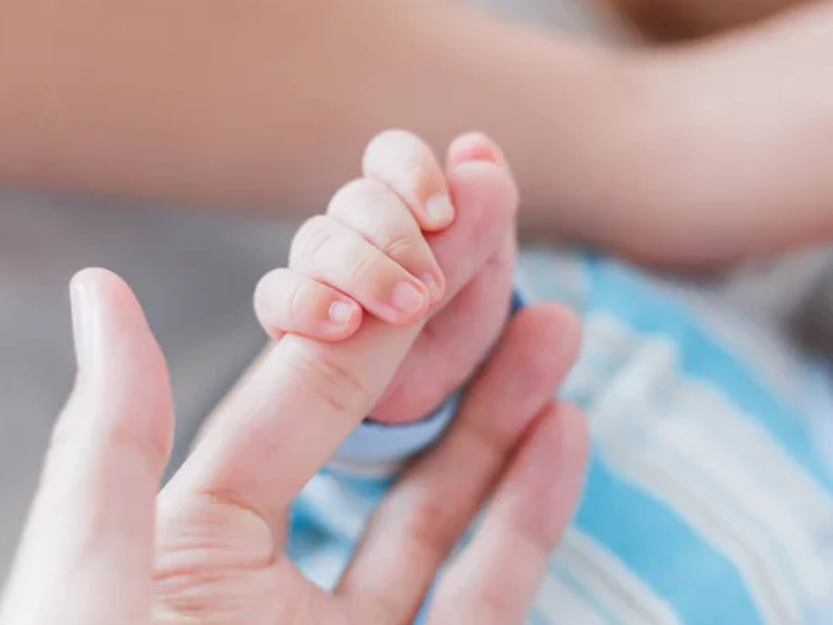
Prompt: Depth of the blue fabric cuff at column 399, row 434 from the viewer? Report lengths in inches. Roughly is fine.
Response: 10 inches

